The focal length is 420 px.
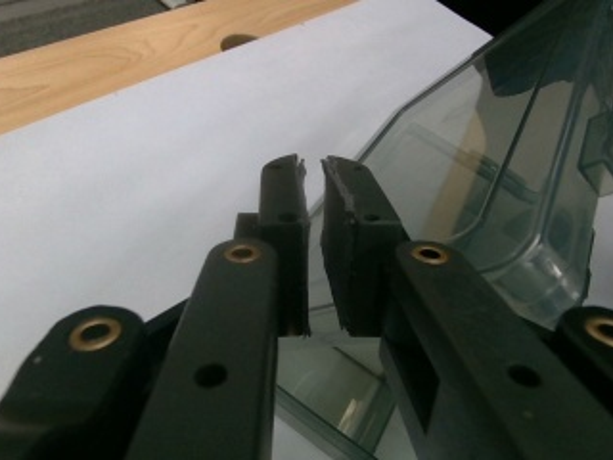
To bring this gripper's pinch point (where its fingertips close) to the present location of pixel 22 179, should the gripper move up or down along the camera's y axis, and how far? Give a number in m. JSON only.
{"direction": "up", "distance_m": 0.025}

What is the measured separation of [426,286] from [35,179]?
9.61 inches

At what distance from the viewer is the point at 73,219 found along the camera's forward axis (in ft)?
0.741

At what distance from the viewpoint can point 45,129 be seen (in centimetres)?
25.5

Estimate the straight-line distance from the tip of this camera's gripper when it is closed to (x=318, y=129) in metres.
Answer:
0.223

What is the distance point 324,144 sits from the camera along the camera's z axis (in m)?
0.309

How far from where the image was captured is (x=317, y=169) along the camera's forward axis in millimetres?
293

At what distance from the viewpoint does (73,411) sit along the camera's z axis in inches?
1.88

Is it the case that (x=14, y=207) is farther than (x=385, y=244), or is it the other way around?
(x=14, y=207)

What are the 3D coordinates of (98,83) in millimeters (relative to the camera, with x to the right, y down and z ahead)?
(-164, -115, 318)

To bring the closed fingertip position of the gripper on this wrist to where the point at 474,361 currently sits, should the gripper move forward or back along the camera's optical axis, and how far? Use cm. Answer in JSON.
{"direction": "back", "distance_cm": 5.2}

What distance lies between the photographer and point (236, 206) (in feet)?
0.848

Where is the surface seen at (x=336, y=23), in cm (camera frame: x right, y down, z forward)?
(2.9, -20.6, 41.7)

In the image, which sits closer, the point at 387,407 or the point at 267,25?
the point at 387,407

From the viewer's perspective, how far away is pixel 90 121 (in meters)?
0.268

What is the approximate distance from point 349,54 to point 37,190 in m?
0.287

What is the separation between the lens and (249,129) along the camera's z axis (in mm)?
300

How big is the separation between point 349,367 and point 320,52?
0.285m

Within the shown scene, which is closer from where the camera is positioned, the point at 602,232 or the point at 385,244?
the point at 385,244

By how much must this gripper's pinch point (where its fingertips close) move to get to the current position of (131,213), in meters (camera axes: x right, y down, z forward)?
(-0.102, -0.005, 0.129)

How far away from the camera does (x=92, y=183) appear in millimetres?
242

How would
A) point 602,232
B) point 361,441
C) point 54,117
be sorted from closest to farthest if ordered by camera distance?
point 361,441
point 54,117
point 602,232

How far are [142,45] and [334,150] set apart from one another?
200 millimetres

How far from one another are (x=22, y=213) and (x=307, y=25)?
0.304 m

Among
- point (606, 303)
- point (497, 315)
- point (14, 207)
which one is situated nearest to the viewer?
point (497, 315)

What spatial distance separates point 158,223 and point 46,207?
0.201ft

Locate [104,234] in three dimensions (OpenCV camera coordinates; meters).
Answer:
(-0.112, 0.003, 0.225)
